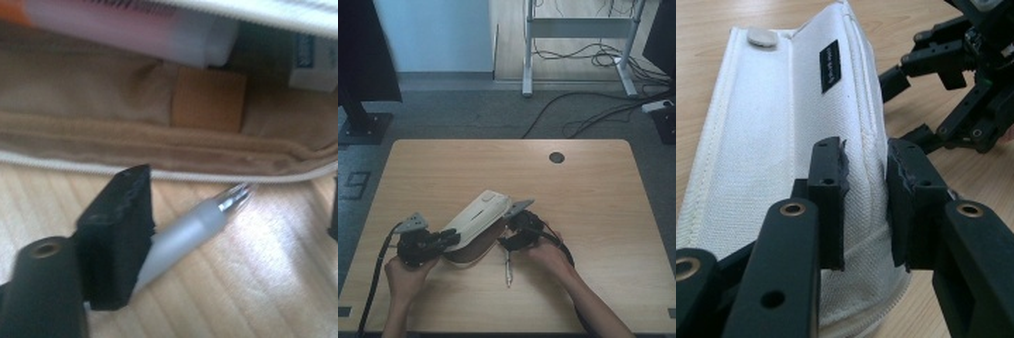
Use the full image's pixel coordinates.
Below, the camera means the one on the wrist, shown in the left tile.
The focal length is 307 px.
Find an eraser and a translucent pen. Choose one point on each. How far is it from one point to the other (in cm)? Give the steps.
Eraser: pixel (316, 58), depth ≈ 11.7 cm
Translucent pen: pixel (190, 230), depth ≈ 9.8 cm
Gap across the image ≈ 7.7 cm
Depth gap = 11.7 − 9.8 = 1.9 cm
Distance = √(gap across the image² + depth gap²) = √(7.7² + 1.9²) = 7.9 cm
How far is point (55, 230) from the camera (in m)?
0.106
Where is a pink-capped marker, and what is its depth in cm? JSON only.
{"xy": [131, 28], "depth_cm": 11.0}
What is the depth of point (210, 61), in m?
0.113
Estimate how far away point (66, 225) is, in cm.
10.7
